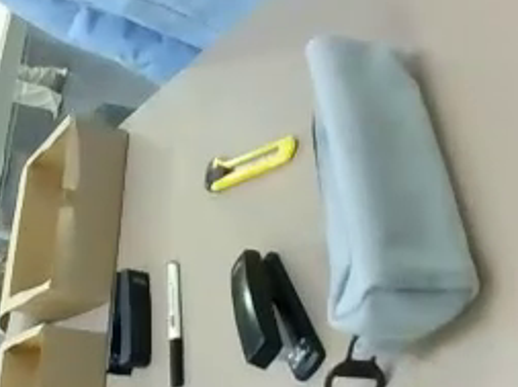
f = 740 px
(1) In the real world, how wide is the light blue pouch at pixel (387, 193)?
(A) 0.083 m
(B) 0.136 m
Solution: A
